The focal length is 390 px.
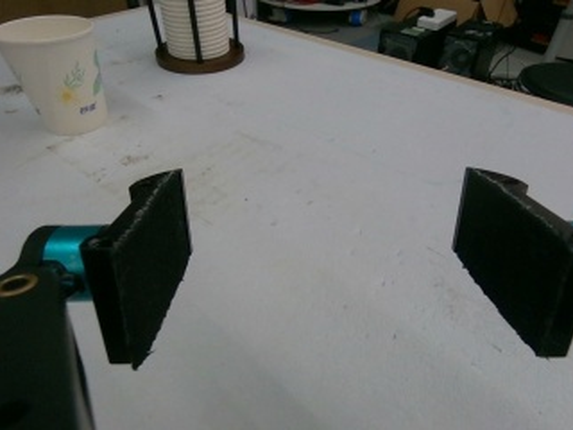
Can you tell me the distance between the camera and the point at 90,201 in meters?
0.272

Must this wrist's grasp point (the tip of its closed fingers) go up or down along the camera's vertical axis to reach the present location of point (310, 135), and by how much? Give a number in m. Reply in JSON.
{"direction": "up", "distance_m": 0.076}

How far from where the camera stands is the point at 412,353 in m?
0.187

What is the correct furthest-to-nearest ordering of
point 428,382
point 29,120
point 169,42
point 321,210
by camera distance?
point 169,42 > point 29,120 > point 321,210 > point 428,382

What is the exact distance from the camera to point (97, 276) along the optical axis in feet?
0.242

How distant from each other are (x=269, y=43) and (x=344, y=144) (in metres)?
0.266

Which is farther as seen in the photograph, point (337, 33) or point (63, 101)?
point (337, 33)

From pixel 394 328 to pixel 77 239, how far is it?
160mm

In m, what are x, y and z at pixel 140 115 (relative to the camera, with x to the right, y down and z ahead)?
(-0.137, -0.093, 0.367)

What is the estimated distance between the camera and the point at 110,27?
0.569 m

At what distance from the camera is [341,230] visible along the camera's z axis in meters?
0.251

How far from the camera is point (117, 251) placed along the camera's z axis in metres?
0.074

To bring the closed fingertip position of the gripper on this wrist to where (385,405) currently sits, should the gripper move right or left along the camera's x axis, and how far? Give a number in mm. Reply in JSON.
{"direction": "right", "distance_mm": 33}

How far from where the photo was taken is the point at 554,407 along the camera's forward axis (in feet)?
0.550

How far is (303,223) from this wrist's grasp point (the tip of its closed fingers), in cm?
14.4

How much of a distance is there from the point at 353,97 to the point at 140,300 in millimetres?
359

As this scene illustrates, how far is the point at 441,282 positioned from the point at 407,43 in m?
1.502

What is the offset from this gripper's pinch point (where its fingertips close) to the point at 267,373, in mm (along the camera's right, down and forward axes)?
(-19, 67, 67)

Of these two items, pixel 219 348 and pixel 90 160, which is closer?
pixel 219 348

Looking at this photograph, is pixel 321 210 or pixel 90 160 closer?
pixel 321 210

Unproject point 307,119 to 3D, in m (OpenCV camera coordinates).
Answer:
(0.019, -0.089, 0.363)

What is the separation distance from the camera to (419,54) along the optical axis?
1.523 metres

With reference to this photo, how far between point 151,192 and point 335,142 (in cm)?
25.6

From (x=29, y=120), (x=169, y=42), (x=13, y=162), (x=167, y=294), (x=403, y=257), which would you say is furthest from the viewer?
(x=169, y=42)

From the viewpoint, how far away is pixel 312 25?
9.163 feet

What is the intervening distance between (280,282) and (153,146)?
180mm

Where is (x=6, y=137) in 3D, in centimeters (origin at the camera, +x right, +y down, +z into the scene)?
(-24.2, -6.7, 33.7)
